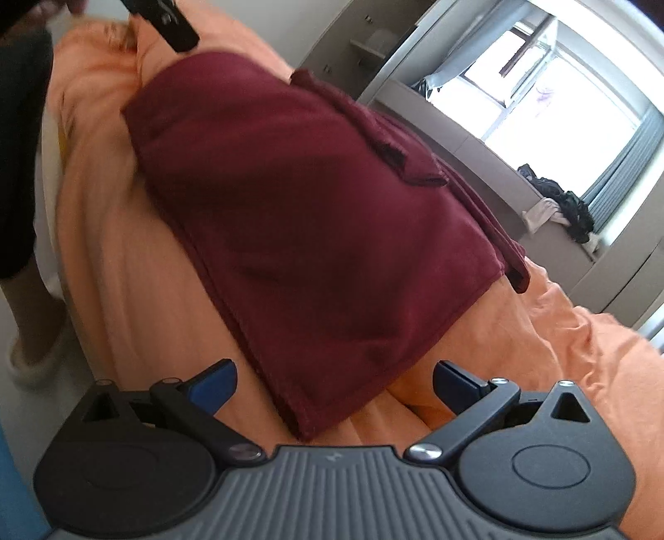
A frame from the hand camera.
what is distance of the spot at pixel (x=336, y=67) to the camera
Use cm. Digits only.
202.6
Let me know the depth of the spot at pixel (x=461, y=391). Use cm. Digits only.
10.4
Estimate the camera's range to the spot at pixel (x=423, y=240). Use cm. Digits only.
21.3
How far is the spot at pixel (x=461, y=391) located from the spot at pixel (x=562, y=112), in cm? Digits only.
302.8
Say how much deeper the spot at pixel (x=562, y=112) sits than the spot at pixel (x=428, y=34). Use cm. Digits only.
26.2
